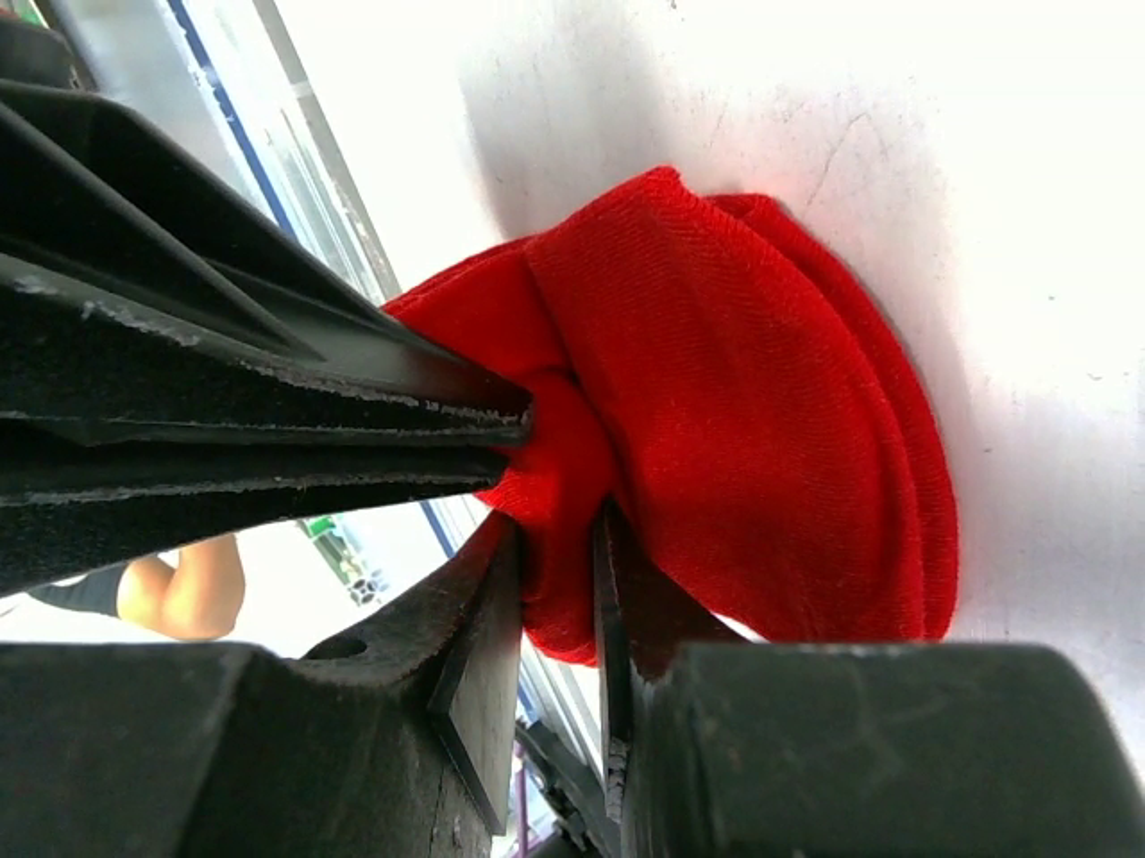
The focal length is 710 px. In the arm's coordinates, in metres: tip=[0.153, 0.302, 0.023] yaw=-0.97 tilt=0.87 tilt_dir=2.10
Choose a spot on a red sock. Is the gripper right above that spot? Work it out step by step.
Red sock: at (752, 412)
Where the gripper would land: (608, 481)
Gap right in the image ≈ 0.035 m
Gap up in the image ≈ 0.055 m
Image right, in the arm's axes = (cos(yaw), sin(yaw)) = (cos(-0.97), sin(-0.97)) = (0.565, -0.825)
Image up, in the arm's axes = (-sin(yaw), cos(yaw)) = (0.825, 0.565)
Move = gap right × image right + gap up × image up = 0.035 × (0.565, -0.825) + 0.055 × (0.825, 0.565) = (0.065, 0.002) m
Target = tip + move = (0.153, 0.302) + (0.065, 0.002) = (0.218, 0.304) m
Distance to move = √(0.065² + 0.002²) = 0.065 m
Lined up (within 0.02 m)? 0.065 ≥ 0.02, so no
